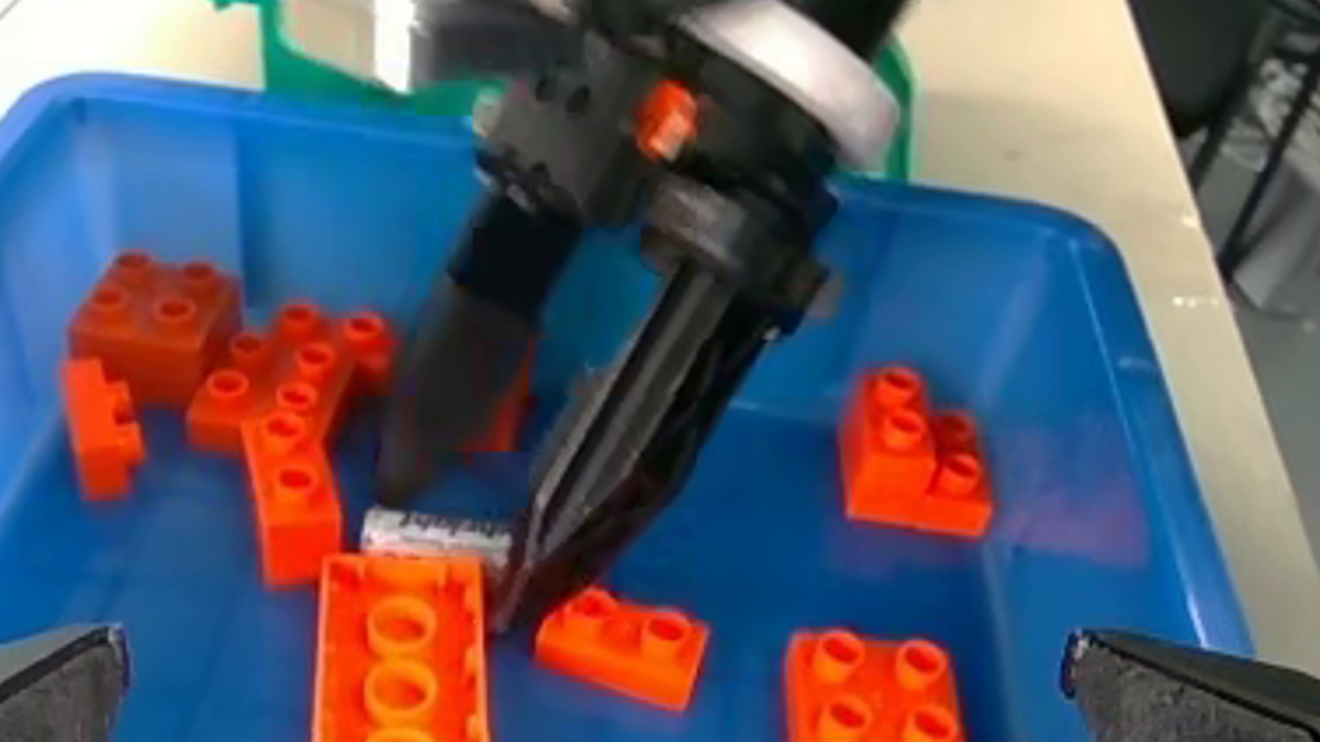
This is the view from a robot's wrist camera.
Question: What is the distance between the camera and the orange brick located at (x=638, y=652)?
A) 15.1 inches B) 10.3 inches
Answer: B

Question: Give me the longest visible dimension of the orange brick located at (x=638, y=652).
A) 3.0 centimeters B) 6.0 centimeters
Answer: A

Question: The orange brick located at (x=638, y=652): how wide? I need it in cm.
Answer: 1.7 centimeters

